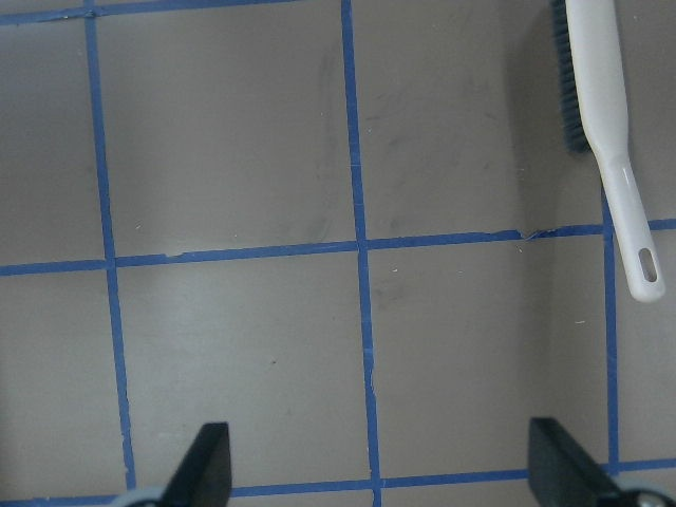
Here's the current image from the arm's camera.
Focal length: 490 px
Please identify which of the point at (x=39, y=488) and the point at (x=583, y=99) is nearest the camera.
the point at (x=583, y=99)
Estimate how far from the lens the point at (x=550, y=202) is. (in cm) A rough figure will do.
47 centimetres
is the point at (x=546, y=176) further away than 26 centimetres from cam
yes
